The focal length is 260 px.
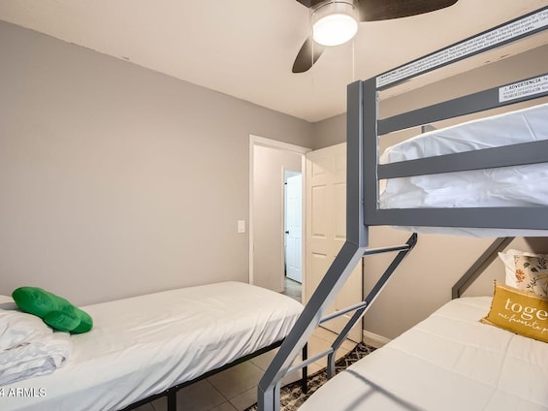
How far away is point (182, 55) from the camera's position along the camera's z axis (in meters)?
2.02

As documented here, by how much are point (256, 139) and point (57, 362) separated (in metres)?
2.32

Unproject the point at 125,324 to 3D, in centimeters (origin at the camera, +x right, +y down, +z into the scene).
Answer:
(-85, 68, 157)

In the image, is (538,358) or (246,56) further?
(246,56)

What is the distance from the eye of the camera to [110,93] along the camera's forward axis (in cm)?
207

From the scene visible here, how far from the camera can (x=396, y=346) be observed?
1.33m

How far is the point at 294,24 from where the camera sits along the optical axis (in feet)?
5.34

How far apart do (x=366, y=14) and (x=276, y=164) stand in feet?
10.4

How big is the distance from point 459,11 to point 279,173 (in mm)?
3162

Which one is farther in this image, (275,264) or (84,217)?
(275,264)

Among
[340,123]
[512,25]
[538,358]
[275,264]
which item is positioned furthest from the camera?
[275,264]

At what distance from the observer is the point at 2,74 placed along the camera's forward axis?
1.72 meters

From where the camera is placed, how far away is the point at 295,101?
2778 mm

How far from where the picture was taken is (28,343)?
115cm

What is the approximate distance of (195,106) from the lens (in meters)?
2.49

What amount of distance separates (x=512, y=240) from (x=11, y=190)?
344cm

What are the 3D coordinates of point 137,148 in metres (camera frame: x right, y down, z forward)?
(-1.09, -0.46, 2.19)

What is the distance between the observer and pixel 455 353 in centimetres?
125

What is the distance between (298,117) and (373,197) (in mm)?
2685

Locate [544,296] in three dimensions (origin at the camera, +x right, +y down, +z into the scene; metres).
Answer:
(1.58, 0.53, 1.46)

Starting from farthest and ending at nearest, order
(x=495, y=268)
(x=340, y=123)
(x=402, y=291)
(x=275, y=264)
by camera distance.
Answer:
(x=275, y=264) > (x=340, y=123) > (x=402, y=291) > (x=495, y=268)

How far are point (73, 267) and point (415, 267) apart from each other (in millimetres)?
2761

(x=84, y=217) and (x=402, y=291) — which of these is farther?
(x=402, y=291)
